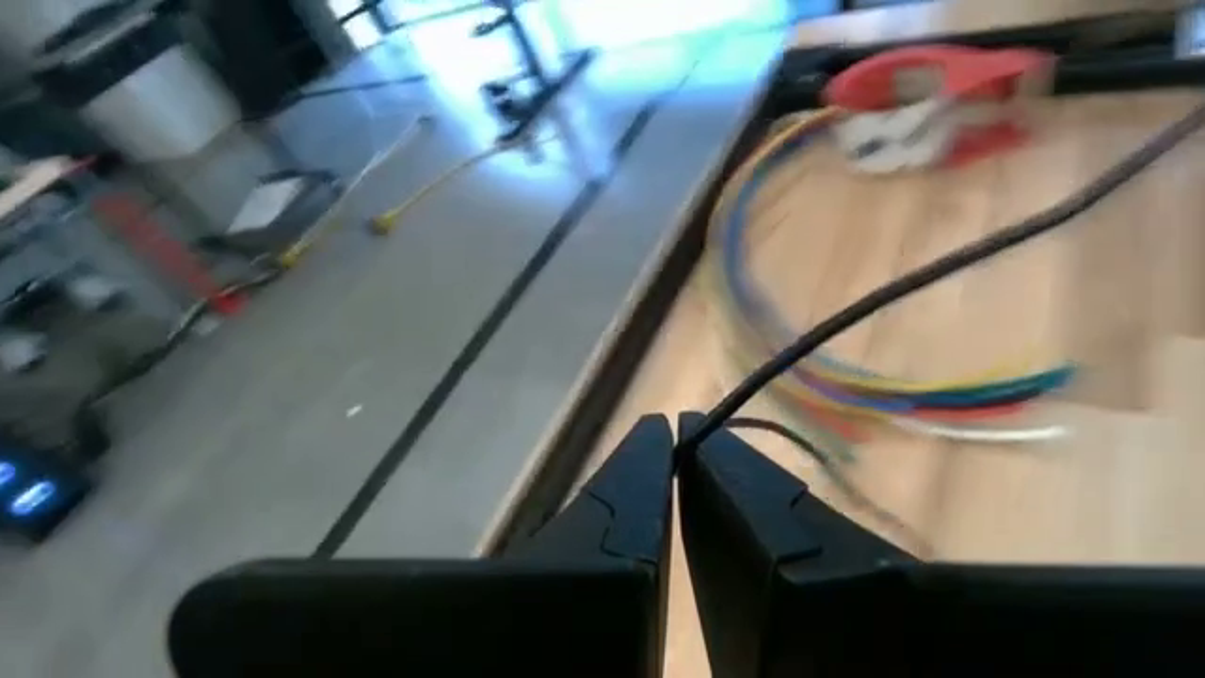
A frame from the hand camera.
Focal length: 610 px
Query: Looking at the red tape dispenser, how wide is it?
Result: Something like 3.4 inches.
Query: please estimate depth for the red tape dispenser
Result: 16.3 inches, roughly.
